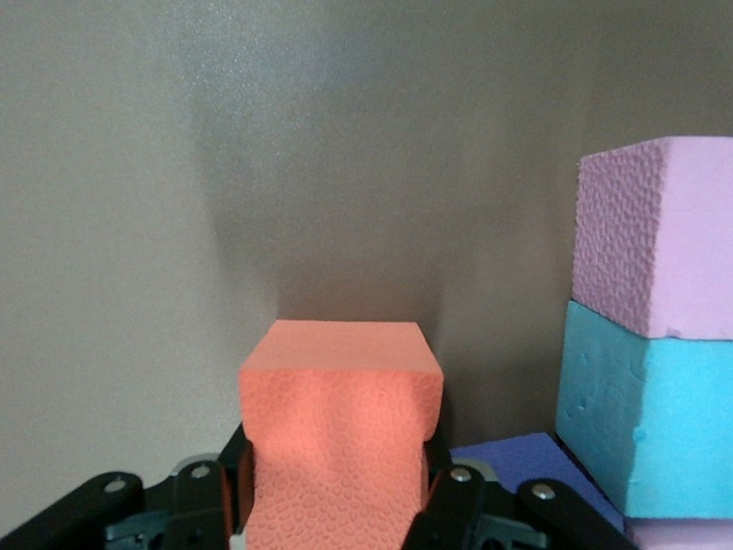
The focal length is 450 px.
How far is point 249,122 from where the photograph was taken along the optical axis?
0.170 m

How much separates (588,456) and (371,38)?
0.180m

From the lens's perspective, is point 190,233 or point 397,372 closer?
point 397,372

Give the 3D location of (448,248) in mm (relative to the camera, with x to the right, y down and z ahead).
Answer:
(32, -13, 183)

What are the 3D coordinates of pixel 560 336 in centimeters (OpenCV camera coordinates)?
(8.3, 2.5, 19.3)

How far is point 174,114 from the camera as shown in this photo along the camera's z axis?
0.168 meters

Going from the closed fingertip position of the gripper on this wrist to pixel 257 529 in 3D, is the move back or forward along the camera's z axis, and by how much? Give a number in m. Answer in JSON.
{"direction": "back", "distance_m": 0.030}

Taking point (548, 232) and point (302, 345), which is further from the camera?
point (548, 232)

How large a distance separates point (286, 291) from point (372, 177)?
58 millimetres

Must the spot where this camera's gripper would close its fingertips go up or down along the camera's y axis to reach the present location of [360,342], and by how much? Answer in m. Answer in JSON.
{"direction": "up", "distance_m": 0.040}

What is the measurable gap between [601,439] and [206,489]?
135mm

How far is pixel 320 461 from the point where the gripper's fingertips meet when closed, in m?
0.033

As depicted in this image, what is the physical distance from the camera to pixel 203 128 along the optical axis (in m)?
0.170

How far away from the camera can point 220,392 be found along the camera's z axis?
0.188m

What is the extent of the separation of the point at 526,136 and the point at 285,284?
4.48 inches

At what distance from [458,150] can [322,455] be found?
0.123 metres

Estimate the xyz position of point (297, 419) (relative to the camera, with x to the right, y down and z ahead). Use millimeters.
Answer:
(-21, 41, 131)

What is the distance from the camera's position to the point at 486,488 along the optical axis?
4.45 inches

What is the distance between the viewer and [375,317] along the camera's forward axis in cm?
18.6

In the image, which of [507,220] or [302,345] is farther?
[507,220]

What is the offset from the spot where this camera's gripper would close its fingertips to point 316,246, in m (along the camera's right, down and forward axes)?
(-0.011, -0.076, 0.016)

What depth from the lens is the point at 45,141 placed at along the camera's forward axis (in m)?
0.167

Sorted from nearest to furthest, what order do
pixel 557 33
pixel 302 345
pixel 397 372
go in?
pixel 397 372 → pixel 302 345 → pixel 557 33

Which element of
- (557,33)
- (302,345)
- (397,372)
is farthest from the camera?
(557,33)

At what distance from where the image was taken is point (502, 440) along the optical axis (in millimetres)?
199

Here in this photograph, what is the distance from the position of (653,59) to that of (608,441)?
0.148 meters

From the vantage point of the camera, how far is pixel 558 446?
20.0 centimetres
